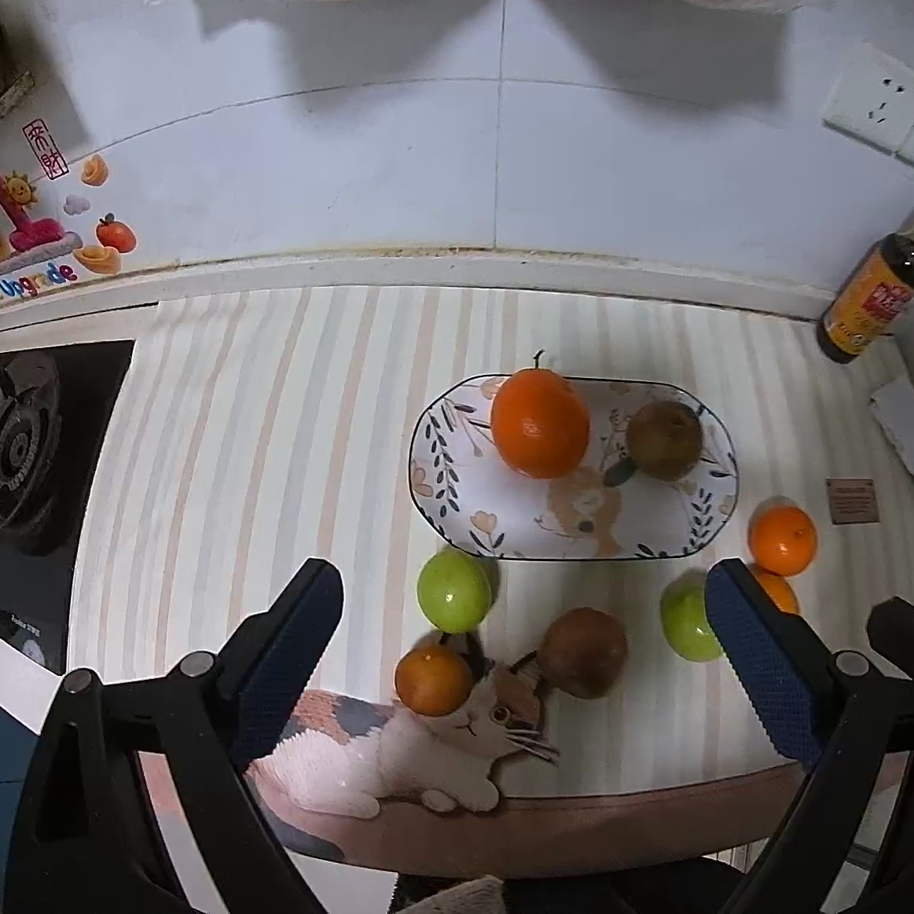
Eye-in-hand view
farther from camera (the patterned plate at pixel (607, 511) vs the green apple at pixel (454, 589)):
patterned plate
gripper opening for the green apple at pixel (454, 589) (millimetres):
54
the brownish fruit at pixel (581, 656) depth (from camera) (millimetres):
297
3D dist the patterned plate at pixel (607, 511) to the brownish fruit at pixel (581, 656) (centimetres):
13.0
